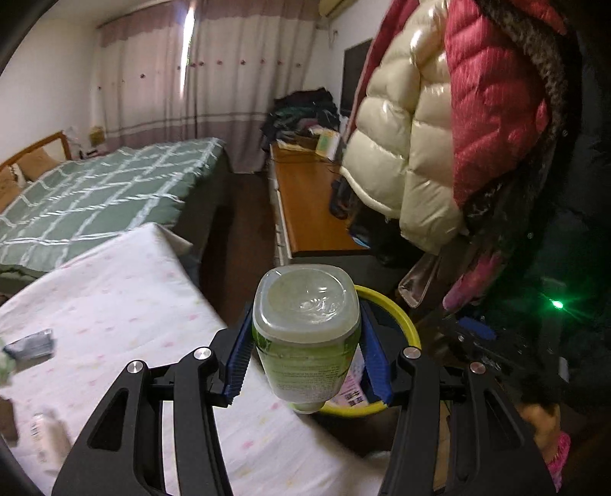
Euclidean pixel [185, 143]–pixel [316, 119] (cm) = 118.0
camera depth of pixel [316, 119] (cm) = 184.9
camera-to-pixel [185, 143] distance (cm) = 172.6
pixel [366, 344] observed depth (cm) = 9.3
